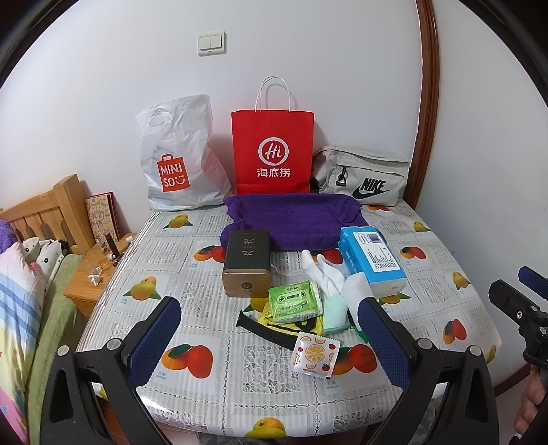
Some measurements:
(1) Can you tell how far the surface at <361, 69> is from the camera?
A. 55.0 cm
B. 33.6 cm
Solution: A.
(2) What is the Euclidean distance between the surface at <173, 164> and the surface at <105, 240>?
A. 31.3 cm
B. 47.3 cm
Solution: B.
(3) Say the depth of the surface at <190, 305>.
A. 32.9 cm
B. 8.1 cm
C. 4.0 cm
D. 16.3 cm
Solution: A.
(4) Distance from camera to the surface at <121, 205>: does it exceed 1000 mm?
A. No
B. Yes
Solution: A.
